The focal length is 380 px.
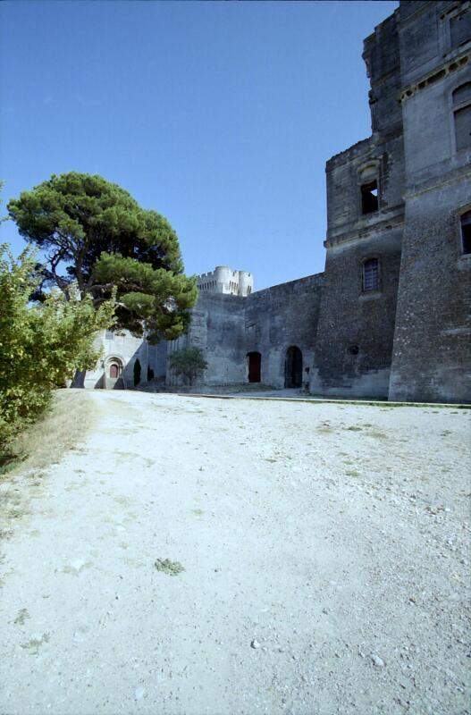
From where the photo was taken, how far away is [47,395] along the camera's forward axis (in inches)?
253

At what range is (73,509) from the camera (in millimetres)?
3562

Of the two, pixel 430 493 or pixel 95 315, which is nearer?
pixel 430 493

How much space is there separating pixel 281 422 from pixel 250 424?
73cm

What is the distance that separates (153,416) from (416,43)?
1659cm

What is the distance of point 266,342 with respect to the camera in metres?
23.4

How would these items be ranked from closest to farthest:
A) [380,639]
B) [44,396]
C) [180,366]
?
[380,639] → [44,396] → [180,366]

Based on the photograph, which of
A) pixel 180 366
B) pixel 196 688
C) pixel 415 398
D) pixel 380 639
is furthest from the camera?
pixel 180 366

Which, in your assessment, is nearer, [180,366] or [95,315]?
[95,315]

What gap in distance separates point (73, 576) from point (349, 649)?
1.93m

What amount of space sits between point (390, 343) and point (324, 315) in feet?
11.3

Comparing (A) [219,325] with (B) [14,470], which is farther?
(A) [219,325]

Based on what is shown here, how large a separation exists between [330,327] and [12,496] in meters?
14.8

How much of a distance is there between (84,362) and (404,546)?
187 inches

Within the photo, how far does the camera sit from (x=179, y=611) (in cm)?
257

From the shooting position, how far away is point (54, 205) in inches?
572

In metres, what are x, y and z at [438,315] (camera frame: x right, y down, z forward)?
(6.54, -1.34, 12.34)

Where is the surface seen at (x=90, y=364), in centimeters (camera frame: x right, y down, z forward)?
(-229, 11, 605)

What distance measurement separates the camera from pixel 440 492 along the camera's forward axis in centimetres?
450

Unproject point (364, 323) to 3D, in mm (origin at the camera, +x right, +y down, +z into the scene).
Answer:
(5292, -1415, 15734)

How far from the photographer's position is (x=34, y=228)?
48.8ft

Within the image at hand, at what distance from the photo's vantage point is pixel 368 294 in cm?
1588

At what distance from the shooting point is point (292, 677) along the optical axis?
219 centimetres
